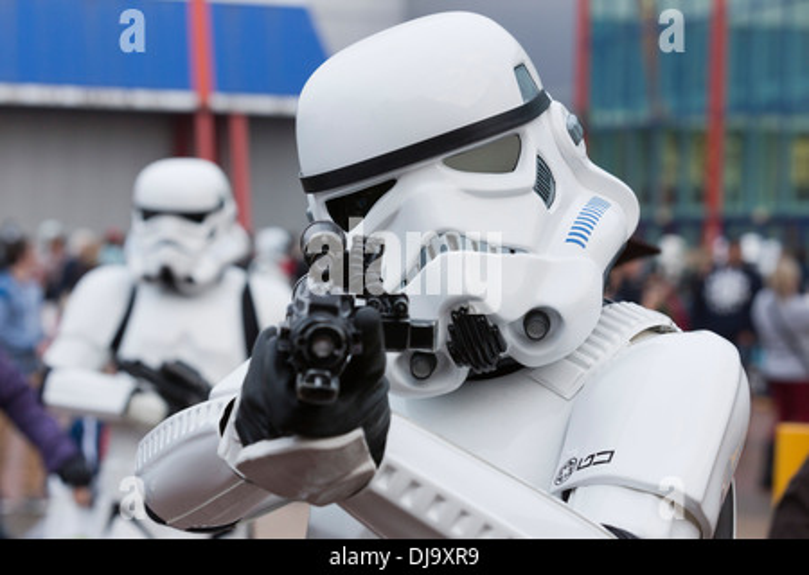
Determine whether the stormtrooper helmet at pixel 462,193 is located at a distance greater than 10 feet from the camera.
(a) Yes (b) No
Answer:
(b) No
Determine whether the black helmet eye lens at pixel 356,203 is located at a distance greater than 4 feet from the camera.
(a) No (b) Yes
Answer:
(b) Yes
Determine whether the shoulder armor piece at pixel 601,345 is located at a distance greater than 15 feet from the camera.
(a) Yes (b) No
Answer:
(b) No
